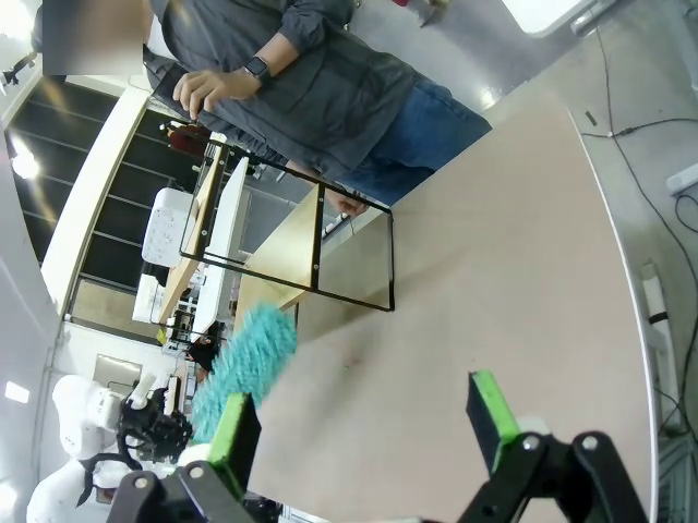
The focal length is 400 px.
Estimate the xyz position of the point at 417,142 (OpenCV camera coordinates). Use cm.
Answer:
(15.1, -28.4, 83.8)

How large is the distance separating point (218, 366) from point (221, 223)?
5.562 ft

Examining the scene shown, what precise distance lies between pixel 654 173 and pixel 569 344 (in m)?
1.117

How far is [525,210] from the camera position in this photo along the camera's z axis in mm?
475

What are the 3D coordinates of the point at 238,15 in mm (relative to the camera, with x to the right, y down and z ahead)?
(-221, -505, 646)

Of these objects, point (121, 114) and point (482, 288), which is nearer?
point (482, 288)

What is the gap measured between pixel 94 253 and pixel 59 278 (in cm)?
66.4

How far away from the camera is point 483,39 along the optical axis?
77.79 inches

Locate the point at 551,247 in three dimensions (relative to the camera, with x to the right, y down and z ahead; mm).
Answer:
(241, -26, 428)

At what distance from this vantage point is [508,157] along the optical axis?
521 mm

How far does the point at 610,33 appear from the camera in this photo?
1211mm

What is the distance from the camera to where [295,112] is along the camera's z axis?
2.498 ft

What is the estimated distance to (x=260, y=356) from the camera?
0.616 metres

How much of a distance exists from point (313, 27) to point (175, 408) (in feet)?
7.666

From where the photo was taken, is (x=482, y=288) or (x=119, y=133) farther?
(x=119, y=133)

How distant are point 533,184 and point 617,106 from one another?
1.190m

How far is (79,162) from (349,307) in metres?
6.092

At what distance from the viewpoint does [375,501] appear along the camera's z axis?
563 mm

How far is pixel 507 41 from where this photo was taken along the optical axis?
179.5 centimetres

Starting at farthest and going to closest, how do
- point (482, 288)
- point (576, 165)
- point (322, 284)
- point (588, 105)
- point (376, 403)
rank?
point (588, 105)
point (322, 284)
point (376, 403)
point (482, 288)
point (576, 165)

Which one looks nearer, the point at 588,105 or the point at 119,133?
the point at 588,105

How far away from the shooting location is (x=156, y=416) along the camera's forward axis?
26.67 inches

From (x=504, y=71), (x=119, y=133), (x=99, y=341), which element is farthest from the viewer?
(x=119, y=133)
